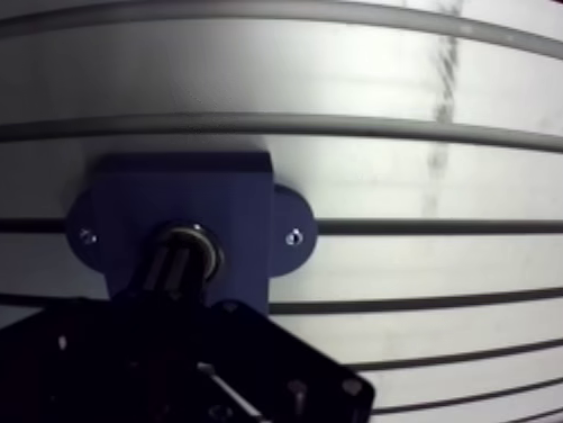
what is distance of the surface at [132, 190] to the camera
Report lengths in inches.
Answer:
6.5 inches
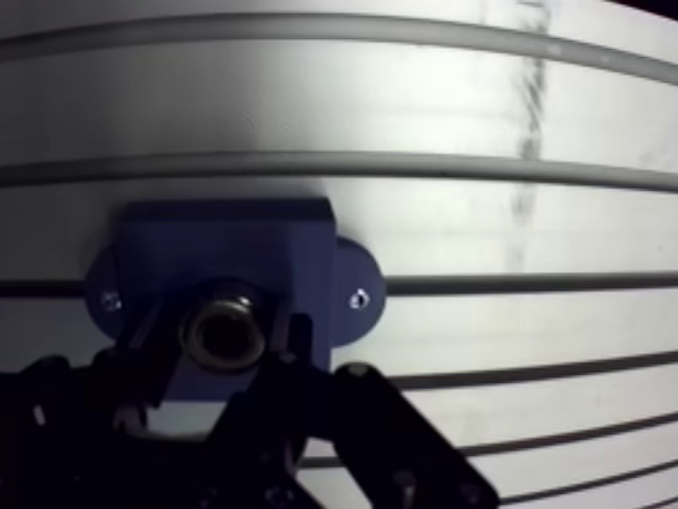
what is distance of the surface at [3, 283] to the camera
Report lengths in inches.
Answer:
7.7 inches
